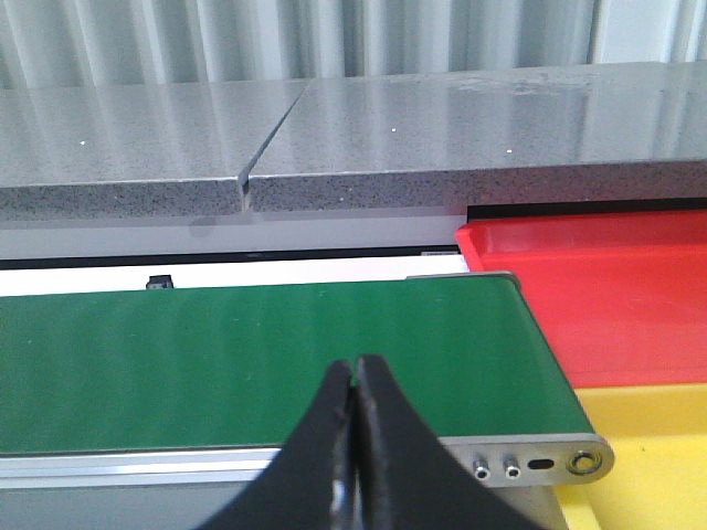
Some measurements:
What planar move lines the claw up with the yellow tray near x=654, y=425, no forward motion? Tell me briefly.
18.0 centimeters right and 14.5 centimeters down.
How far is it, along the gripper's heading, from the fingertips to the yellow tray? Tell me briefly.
17.9 centimeters more.
